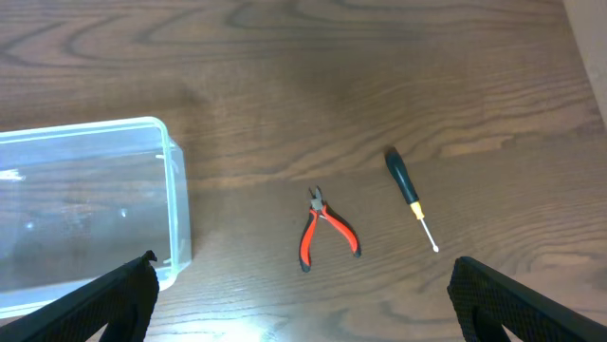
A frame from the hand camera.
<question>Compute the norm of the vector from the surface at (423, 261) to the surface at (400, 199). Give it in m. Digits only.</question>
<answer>0.091</answer>
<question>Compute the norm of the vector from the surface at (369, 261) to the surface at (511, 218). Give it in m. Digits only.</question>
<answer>0.221</answer>
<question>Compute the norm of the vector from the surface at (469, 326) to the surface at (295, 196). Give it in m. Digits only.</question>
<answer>0.352</answer>
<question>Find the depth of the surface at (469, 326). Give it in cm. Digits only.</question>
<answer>8.5</answer>
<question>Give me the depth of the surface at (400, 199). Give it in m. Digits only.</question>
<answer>0.440</answer>
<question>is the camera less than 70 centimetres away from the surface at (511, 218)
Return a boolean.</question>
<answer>True</answer>
